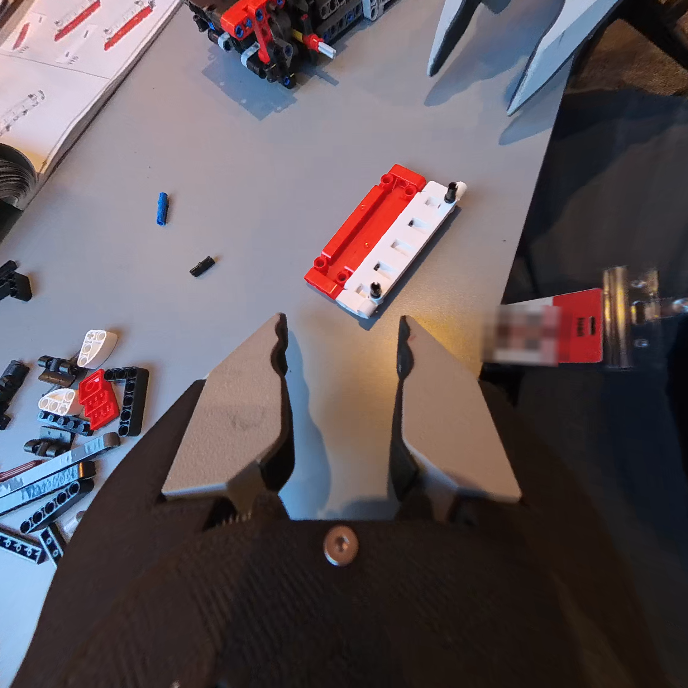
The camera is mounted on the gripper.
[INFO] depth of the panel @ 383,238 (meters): 0.16
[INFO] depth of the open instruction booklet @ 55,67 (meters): 0.28
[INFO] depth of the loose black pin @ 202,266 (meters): 0.18
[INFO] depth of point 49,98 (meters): 0.27
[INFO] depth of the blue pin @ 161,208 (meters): 0.20
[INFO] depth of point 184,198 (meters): 0.21
